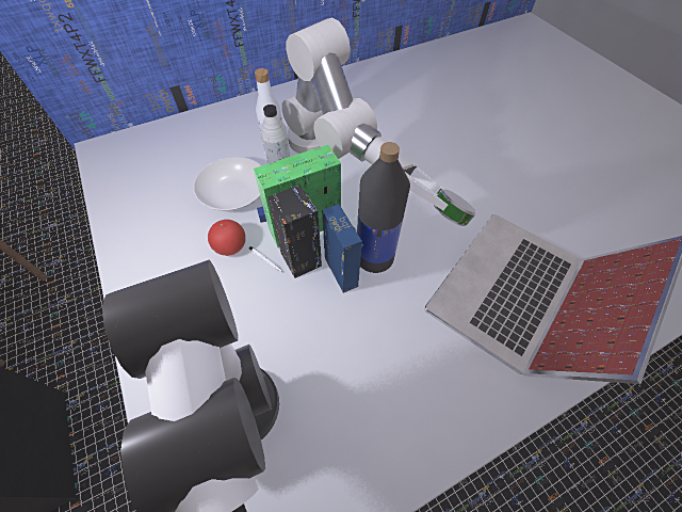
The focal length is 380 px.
**Question:** Going by depth from the camera, is the bottle located at (382, 209) the nearer one relative to pixel (473, 288)? (yes/no)
**Answer:** yes

**Question:** From where this photo was taken, how far away is pixel (525, 225)?
**Answer:** 905 mm

**Question:** distance camera the box located at (341, 248)
**Answer:** 676 mm

**Question:** Does the laptop located at (558, 304) appear deeper in the image than pixel (226, 361)? (yes/no)
**Answer:** yes

**Question:** Distance between pixel (473, 288) and the bottle located at (382, 209) please
**Answer:** 295 mm

**Question:** Which of pixel (226, 48) or pixel (589, 315) is the shorter distance from the camera?
**Answer:** pixel (589, 315)

**Question:** Please report the distance between the lens and pixel (613, 361).
**Answer:** 576 mm

**Question:** What's the depth to pixel (540, 341)?
**Answer:** 728 mm

